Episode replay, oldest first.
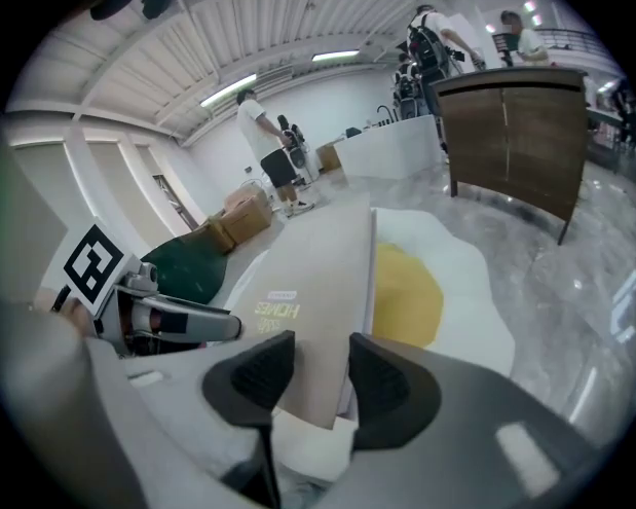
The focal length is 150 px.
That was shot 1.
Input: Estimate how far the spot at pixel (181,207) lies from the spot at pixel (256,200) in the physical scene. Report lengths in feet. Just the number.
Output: 5.9
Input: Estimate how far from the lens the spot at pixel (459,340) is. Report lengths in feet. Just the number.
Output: 0.7
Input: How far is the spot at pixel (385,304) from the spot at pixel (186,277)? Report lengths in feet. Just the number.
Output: 4.5
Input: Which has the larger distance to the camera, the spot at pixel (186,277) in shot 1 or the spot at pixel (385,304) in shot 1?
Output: spot at pixel (186,277) in shot 1
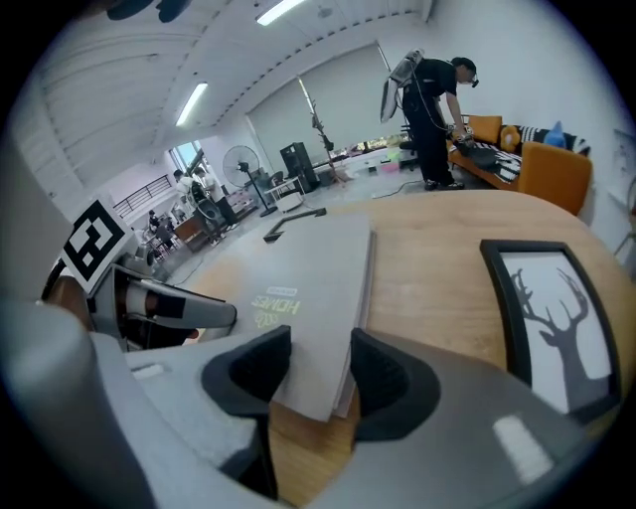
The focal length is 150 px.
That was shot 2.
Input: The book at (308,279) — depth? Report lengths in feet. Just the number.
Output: 0.4
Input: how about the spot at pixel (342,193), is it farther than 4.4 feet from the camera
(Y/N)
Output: Y.
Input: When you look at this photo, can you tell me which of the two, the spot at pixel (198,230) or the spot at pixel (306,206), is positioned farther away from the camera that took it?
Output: spot at pixel (198,230)
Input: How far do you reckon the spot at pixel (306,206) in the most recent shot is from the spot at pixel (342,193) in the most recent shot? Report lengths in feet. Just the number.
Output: 2.0
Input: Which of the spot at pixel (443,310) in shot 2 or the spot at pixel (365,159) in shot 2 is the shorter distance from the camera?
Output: spot at pixel (443,310) in shot 2
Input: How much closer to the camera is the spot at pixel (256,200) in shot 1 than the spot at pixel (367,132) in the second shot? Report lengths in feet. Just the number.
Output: 1.9
